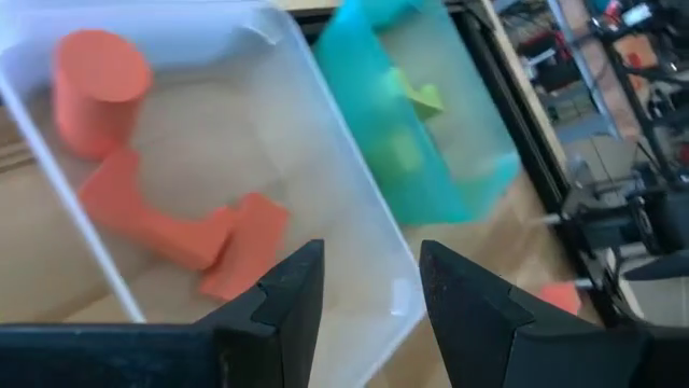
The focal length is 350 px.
Along the gripper's pointing direction, would the cylinder at 102,75 lie beyond a 1.8 inches advance?
no

Left or right: which way must the jaws travel to line up with the cylinder at 102,75?
left

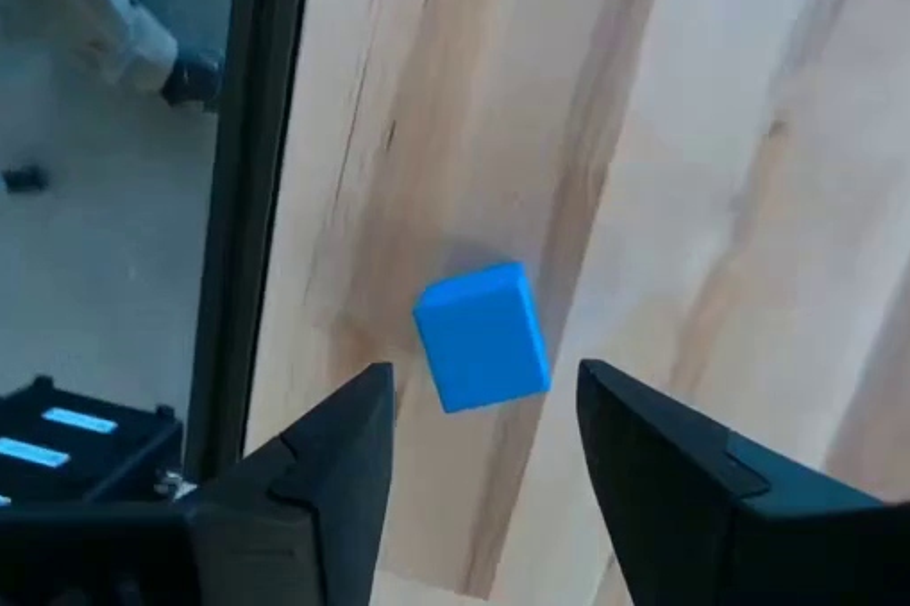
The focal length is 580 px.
Along the gripper's pointing direction, would the black frame rail lie beyond a 1 inch advance?
yes

Left or right: which way must the jaws travel to line up with the black frame rail?
left

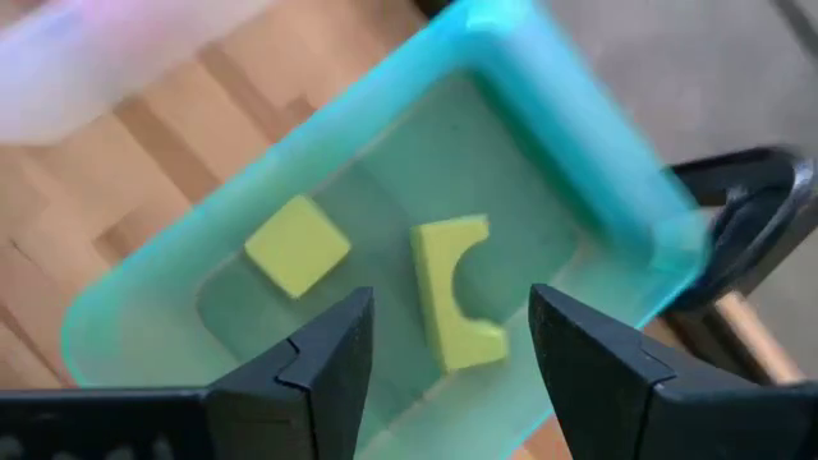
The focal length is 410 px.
Along the gripper's pointing direction, would the yellow-green arch block lie beyond a 1 inch advance?
yes

Left or right: which way must the jaws travel to line up with the translucent teal plastic bin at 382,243?
left

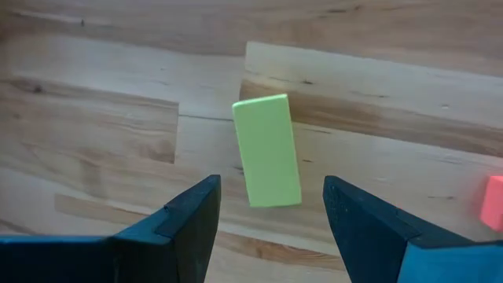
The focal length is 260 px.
Along the gripper's pointing direction, would the yellow-green rectangular block lie beyond a 3 inches advance?
no

